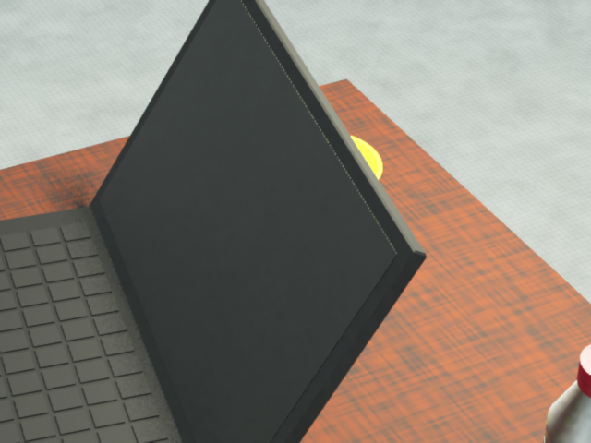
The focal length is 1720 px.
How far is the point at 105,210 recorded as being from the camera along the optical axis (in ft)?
3.52

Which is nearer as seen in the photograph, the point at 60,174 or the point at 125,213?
the point at 125,213

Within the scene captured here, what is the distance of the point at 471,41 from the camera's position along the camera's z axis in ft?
8.31

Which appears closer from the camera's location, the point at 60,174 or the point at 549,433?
the point at 549,433

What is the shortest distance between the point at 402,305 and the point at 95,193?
22.5 centimetres

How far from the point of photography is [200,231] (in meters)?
0.97

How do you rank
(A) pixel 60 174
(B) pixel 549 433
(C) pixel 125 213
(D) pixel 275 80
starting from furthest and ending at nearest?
(A) pixel 60 174 → (C) pixel 125 213 → (D) pixel 275 80 → (B) pixel 549 433

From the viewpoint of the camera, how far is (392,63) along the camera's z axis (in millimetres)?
2475

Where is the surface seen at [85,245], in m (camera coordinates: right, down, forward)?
(-0.129, 0.015, 1.059)

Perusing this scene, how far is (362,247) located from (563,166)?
1475mm

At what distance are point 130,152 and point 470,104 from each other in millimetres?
1370

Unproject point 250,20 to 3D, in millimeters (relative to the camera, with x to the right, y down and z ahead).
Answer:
(-26, -115, 987)

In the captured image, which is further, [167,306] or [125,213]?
[125,213]

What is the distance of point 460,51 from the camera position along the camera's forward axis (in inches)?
98.77

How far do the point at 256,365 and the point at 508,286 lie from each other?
0.24 metres

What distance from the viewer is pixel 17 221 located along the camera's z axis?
3.543ft

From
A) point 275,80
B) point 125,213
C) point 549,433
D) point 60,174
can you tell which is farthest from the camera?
point 60,174

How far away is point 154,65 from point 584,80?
0.61 metres

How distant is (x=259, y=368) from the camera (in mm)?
876

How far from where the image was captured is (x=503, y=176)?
2244 mm

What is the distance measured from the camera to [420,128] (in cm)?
233.4

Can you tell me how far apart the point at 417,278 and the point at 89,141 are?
4.200 feet

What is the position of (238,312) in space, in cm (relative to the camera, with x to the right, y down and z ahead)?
(-3.0, 4.8, 90.9)
